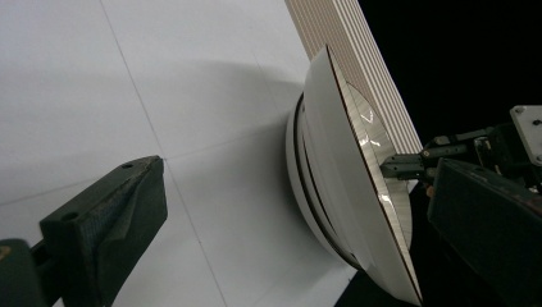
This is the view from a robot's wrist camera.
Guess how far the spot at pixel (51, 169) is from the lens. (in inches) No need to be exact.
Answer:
5
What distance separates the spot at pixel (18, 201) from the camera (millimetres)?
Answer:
109
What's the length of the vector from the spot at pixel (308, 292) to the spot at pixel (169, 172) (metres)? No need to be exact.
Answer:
0.13
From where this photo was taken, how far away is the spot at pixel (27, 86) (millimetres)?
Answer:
123
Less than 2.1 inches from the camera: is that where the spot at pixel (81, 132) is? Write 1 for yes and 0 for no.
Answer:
0
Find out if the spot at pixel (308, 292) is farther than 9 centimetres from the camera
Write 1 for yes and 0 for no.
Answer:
1
